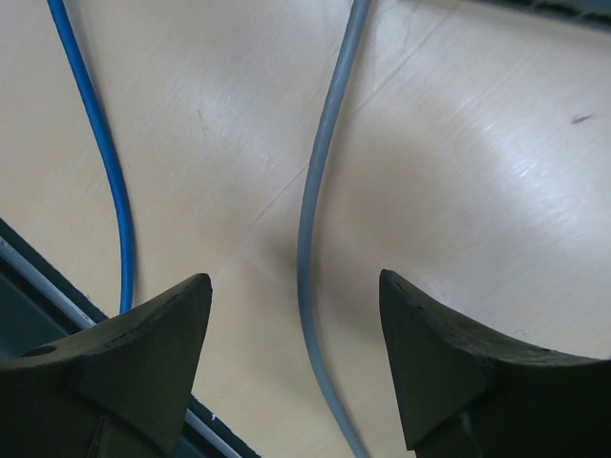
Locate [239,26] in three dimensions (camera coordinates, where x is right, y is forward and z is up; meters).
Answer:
(-0.028, 0.153, 0.084)

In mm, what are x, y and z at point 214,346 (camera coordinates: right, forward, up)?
(-52, 208, -64)

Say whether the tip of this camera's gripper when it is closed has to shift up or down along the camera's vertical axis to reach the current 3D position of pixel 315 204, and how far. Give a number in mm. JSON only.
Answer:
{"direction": "up", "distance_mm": 31}

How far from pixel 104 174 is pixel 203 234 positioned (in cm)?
5.9

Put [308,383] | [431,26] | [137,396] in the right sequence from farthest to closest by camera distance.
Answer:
1. [308,383]
2. [431,26]
3. [137,396]

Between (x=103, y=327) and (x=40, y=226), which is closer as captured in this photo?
(x=103, y=327)

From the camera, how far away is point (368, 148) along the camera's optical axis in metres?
0.157

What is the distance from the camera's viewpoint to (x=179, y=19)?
15.7cm

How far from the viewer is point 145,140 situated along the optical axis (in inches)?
6.99

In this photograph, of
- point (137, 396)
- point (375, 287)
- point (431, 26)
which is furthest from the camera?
point (375, 287)

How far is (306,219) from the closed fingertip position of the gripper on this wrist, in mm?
32

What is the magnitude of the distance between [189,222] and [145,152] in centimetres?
3.9

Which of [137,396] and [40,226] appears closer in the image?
[137,396]

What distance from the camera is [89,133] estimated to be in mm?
182

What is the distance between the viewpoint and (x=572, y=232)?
14.9cm

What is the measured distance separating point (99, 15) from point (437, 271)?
0.186 metres

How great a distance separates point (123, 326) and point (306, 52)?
0.120 metres

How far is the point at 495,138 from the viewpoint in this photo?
145mm

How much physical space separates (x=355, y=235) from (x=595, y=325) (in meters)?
0.109

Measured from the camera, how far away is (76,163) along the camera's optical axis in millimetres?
189

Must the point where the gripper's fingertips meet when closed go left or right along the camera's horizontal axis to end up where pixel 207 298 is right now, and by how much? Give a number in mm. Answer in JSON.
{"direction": "left", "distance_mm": 33}

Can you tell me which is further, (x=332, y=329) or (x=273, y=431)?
(x=273, y=431)

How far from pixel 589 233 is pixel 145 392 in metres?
0.166

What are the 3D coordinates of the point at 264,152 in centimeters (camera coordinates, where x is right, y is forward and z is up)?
(-1.9, 16.7, 3.5)

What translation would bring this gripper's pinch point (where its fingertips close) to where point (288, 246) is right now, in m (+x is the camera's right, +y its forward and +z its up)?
(-0.004, 0.030, 0.012)

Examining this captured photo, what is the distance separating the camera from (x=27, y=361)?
0.210 feet

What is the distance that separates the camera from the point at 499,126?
14.3 cm
